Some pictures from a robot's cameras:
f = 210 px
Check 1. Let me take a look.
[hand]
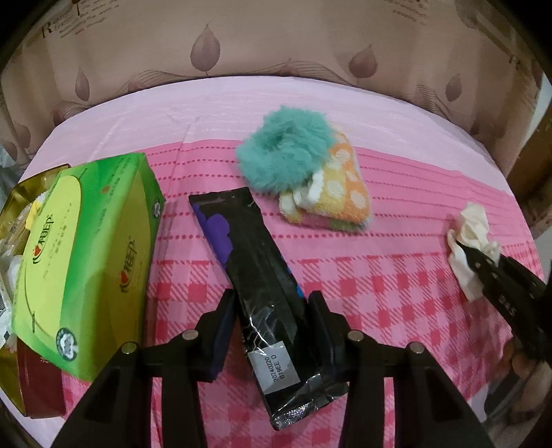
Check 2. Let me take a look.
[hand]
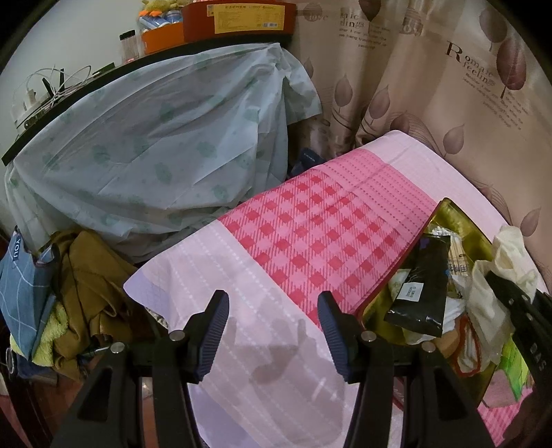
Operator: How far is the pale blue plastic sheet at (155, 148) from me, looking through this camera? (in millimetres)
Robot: 487 millimeters
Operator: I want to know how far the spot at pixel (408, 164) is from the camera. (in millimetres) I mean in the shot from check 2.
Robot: 334 millimeters
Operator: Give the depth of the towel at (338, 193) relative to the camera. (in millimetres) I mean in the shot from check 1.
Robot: 142 millimeters
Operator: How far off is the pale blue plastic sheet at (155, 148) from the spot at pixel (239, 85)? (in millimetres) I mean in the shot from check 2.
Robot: 300 millimeters
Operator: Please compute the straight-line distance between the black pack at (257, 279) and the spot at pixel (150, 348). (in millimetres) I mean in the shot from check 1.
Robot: 68 millimeters
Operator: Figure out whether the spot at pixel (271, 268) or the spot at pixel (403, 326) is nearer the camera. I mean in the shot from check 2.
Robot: The spot at pixel (403, 326)
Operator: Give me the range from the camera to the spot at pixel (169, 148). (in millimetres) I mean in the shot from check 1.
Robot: 194 millimeters
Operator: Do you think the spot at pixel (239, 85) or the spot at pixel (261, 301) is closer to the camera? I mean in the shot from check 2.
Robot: The spot at pixel (261, 301)
